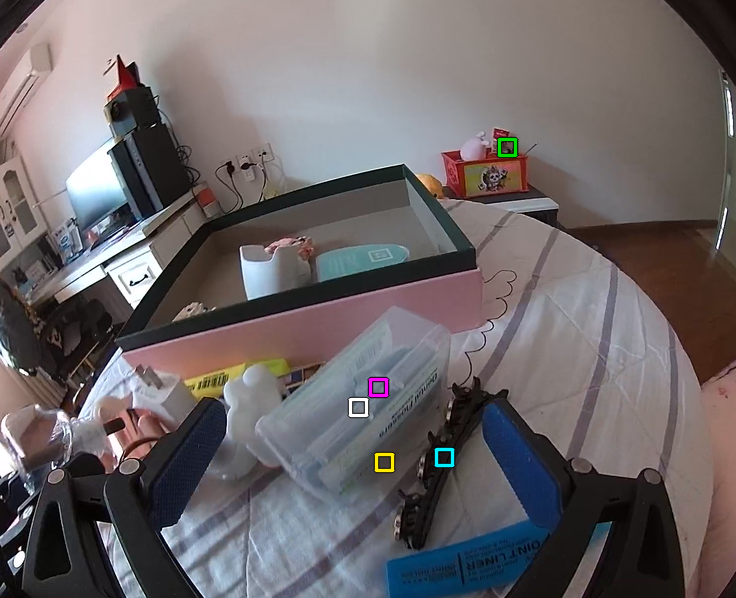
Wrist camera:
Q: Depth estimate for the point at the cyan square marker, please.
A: I'd say 4.9 inches.
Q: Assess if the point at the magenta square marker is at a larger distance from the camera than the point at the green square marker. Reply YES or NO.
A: NO
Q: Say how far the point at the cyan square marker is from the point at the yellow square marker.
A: The distance is about 1.3 inches.
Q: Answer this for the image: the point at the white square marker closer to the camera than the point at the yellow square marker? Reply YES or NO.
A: YES
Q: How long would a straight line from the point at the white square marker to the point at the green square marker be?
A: roughly 57.4 inches
